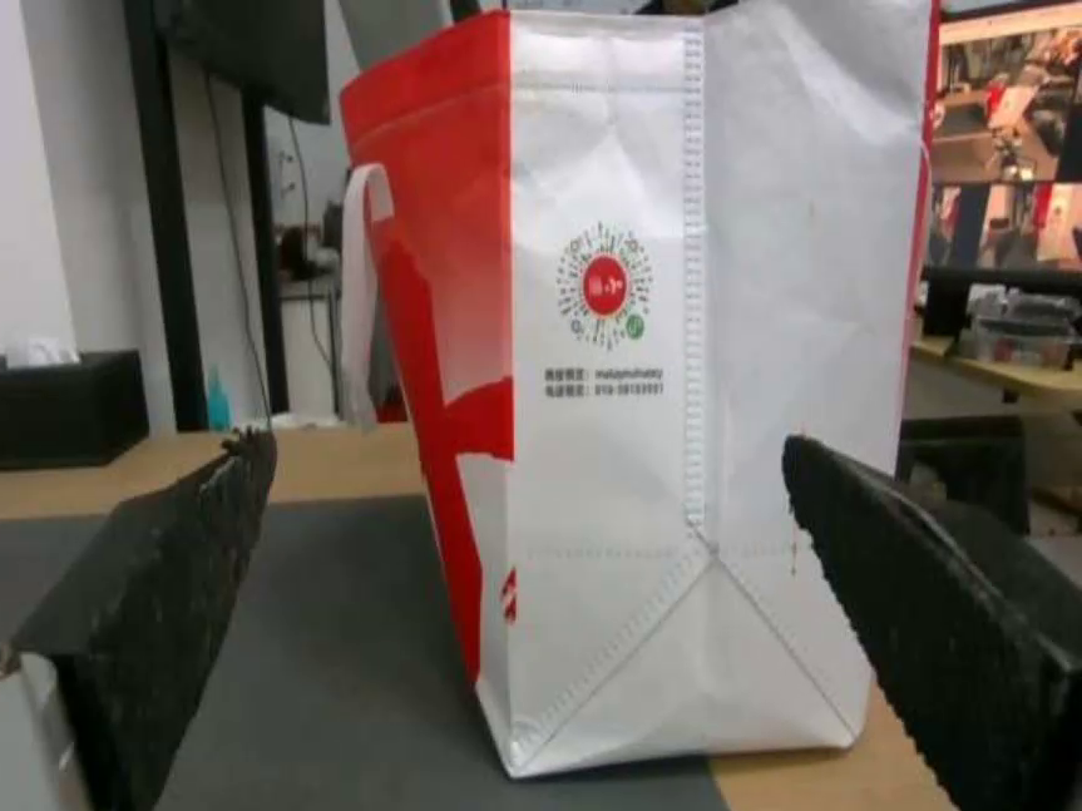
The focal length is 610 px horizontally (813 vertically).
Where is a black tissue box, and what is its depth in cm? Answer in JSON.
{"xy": [73, 415], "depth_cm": 75.4}
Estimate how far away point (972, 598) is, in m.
0.08
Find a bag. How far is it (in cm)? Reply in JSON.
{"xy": [641, 233], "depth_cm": 29.5}
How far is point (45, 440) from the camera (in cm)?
75.7
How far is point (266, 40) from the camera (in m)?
1.17
